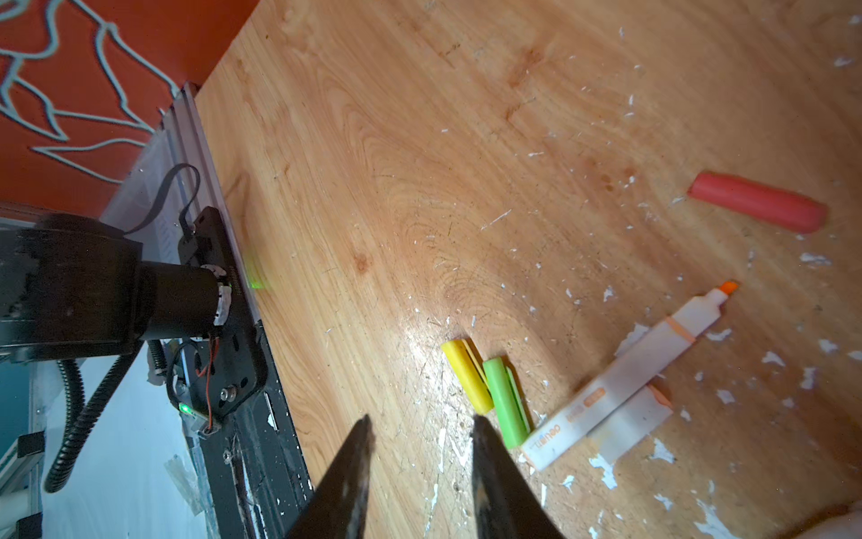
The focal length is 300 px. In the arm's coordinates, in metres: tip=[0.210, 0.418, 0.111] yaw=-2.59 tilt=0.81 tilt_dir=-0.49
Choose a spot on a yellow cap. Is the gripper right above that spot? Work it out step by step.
Yellow cap: pixel (456, 349)
Where the gripper would land: (489, 386)
Error right in the picture: about -0.019 m
Error up in the picture: about 0.019 m
Picture right, in the arm's axes = (cos(yaw), sin(yaw)) = (cos(-2.59), sin(-2.59)) = (-0.852, -0.524)
Picture up, in the arm's axes = (-sin(yaw), cos(yaw)) = (0.524, -0.852)
Move = error right * picture right + error up * picture up = -0.019 * (-0.852, -0.524) + 0.019 * (0.524, -0.852) = (0.026, -0.006) m
New position = tip + move = (0.210, 0.418) + (0.026, -0.006) = (0.236, 0.412) m
Length of the move = sqrt(0.026^2 + (-0.006)^2) = 0.027 m
Lined up (within 0.02 m)? 0.027 >= 0.02, so no
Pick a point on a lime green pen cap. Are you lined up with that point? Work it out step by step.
Lime green pen cap: pixel (498, 373)
Where the gripper would land: (489, 386)
Error right in the picture: about 0.006 m
Error up in the picture: about 0.007 m
Picture right, in the arm's axes = (cos(yaw), sin(yaw)) = (cos(-2.59), sin(-2.59)) = (-0.852, -0.524)
Picture up, in the arm's axes = (-sin(yaw), cos(yaw)) = (0.524, -0.852)
Move = error right * picture right + error up * picture up = 0.006 * (-0.852, -0.524) + 0.007 * (0.524, -0.852) = (-0.001, -0.009) m
New position = tip + move = (0.210, 0.418) + (-0.001, -0.009) = (0.209, 0.409) m
Length of the move = sqrt((-0.001)^2 + (-0.009)^2) = 0.009 m
Lined up (within 0.02 m)? 0.009 < 0.02, so yes
